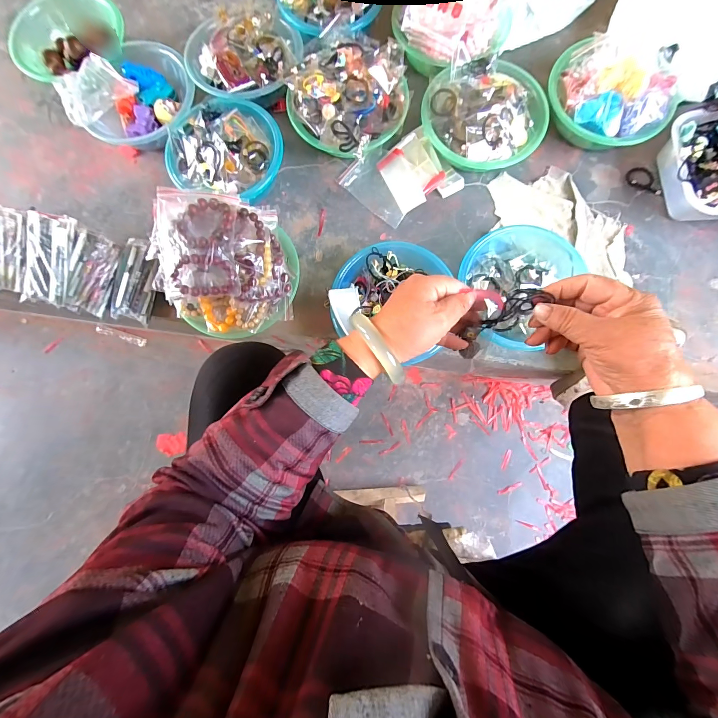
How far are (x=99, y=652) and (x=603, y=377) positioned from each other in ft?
1.101

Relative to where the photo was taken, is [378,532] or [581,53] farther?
[581,53]

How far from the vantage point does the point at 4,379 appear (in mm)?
830

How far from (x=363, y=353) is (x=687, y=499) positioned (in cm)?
23.8

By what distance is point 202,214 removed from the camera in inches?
19.53

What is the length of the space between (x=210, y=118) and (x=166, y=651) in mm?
803

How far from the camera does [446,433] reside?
78.6 cm

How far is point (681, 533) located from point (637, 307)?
155mm

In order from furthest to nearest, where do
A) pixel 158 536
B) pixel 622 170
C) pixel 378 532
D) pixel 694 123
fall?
pixel 622 170, pixel 694 123, pixel 378 532, pixel 158 536

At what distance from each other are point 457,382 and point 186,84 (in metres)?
0.888

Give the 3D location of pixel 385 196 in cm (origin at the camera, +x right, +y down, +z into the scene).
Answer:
(5.5, -33.8, 66.9)

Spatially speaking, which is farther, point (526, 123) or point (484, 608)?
point (526, 123)

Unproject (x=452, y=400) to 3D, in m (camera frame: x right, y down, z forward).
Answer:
(0.231, 0.102, 0.798)

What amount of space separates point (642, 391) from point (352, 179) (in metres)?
0.642

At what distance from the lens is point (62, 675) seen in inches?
4.89

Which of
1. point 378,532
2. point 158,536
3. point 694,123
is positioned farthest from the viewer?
point 694,123

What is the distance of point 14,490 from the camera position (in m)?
0.803

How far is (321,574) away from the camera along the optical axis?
0.221m

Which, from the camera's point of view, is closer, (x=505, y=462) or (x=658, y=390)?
(x=658, y=390)

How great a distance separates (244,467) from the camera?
26.5cm

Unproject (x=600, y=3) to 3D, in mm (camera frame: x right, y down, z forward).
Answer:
(570, -840, 760)

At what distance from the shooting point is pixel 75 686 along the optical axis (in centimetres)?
12.3

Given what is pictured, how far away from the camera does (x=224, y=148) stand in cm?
58.8
